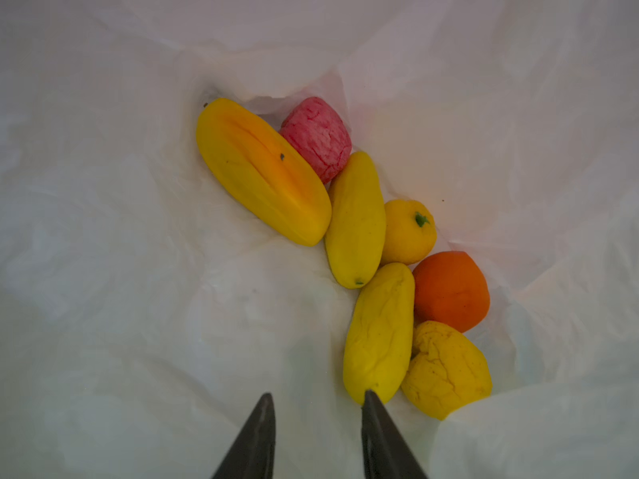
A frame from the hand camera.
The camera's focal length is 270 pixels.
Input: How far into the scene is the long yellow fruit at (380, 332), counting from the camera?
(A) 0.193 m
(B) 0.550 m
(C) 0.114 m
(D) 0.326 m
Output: A
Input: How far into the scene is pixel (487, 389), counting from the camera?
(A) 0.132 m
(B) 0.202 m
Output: B
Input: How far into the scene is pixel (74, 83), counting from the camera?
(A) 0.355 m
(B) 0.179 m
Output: B
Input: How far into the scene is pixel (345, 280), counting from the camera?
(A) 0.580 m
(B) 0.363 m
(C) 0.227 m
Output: C
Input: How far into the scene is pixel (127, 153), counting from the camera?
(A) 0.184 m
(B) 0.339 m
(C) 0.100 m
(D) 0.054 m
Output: A
